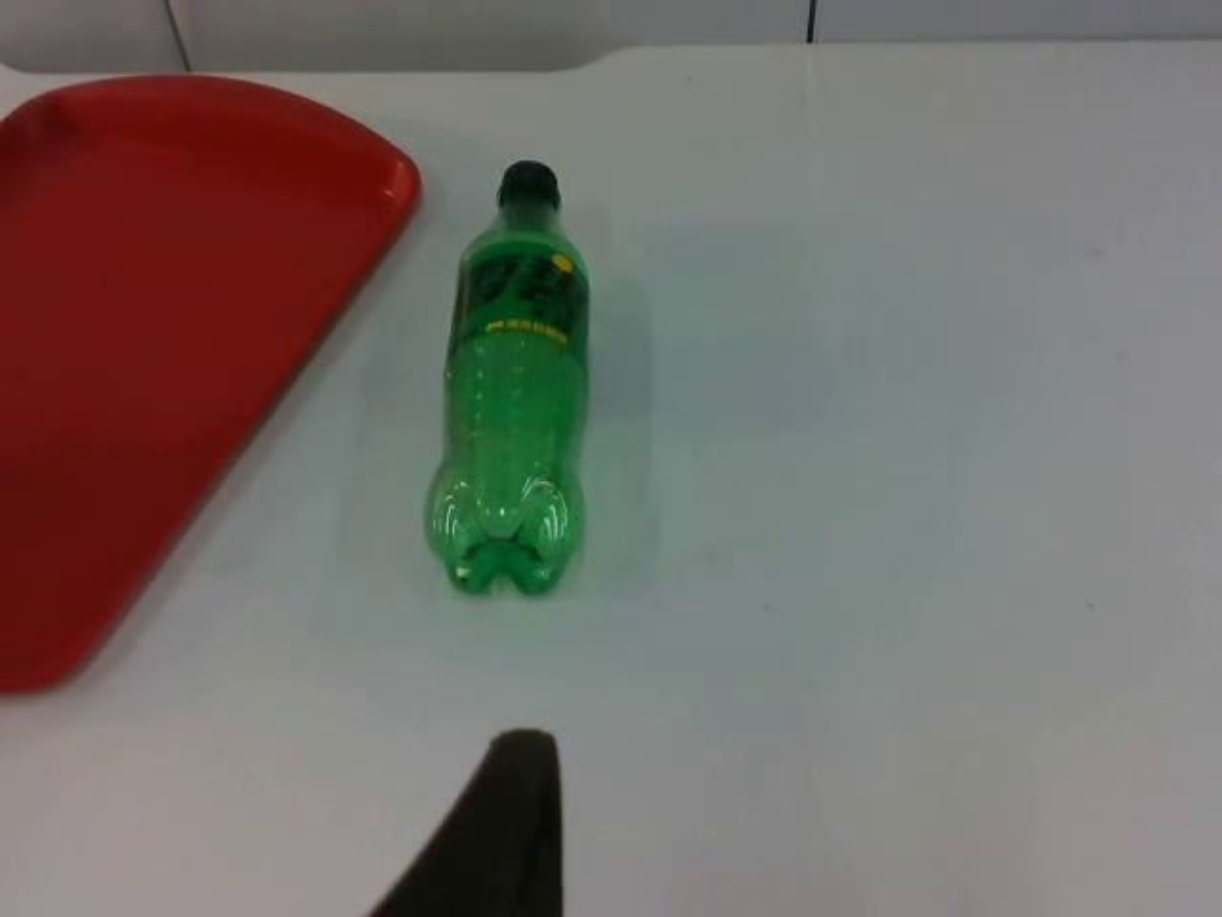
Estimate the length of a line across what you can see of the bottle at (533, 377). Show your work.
Real span: about 5.9 cm
Endpoints: (445, 375), (587, 379)
Span in the image = sqrt((587 - 445)^2 + (379 - 375)^2) = 142 px
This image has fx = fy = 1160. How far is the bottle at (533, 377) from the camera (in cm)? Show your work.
Distance = focal length * real span / span in the image = 1160 * 5.9 / 142 = 48.2 cm
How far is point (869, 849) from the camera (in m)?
0.398
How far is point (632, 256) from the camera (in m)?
0.601
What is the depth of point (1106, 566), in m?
0.469
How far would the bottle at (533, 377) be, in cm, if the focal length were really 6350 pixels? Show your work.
Distance = focal length * real span / span in the image = 6350 * 5.9 / 142 = 263.8 cm
